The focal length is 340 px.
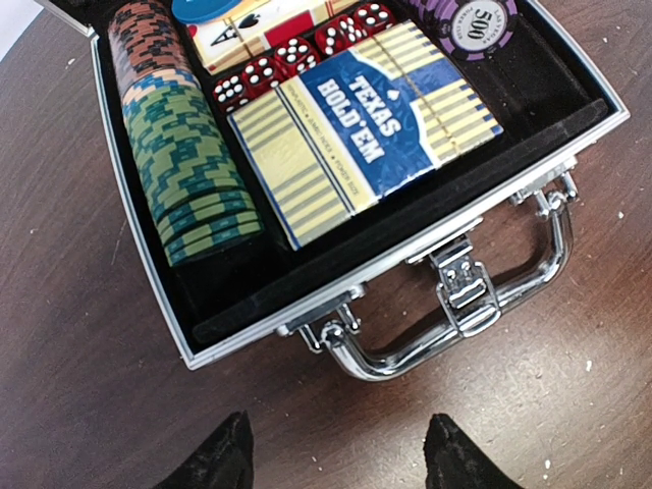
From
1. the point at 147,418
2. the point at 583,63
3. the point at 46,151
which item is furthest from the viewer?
the point at 46,151

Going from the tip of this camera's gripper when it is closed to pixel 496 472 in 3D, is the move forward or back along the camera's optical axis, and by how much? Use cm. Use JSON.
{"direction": "back", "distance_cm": 3.4}

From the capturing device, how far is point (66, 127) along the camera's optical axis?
0.604 feet

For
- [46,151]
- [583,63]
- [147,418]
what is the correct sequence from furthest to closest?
1. [46,151]
2. [147,418]
3. [583,63]

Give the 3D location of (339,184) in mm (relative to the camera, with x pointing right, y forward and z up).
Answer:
(2, 119, 25)

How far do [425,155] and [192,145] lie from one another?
0.280 ft

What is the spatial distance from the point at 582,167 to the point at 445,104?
78 millimetres

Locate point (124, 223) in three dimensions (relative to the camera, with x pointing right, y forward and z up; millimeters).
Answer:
(-116, 165, 17)

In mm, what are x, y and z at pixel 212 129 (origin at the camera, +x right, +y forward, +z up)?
(-49, 126, 50)

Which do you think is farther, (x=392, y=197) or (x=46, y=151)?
(x=46, y=151)

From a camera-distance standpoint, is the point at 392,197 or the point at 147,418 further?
the point at 147,418

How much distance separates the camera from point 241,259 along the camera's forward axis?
127mm

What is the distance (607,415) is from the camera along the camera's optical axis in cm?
11.6

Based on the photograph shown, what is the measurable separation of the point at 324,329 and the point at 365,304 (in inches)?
1.20

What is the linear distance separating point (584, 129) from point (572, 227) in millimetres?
47

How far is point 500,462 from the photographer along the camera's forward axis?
0.12 metres

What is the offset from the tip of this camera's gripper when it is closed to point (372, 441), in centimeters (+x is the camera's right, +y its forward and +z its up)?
(1.5, 4.1, -2.9)

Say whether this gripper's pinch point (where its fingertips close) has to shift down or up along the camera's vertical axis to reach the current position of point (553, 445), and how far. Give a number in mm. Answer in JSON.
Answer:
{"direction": "down", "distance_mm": 36}

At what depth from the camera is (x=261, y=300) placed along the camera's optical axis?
0.352ft

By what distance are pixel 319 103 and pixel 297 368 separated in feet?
0.36

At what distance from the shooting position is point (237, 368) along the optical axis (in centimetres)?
14.7

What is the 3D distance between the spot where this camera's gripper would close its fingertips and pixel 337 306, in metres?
0.04

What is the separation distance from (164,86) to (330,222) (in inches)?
3.63

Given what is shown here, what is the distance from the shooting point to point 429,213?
0.10 meters

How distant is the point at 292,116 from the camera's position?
0.12 m

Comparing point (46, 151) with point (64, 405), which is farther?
point (46, 151)

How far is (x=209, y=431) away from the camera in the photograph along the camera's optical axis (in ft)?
0.48
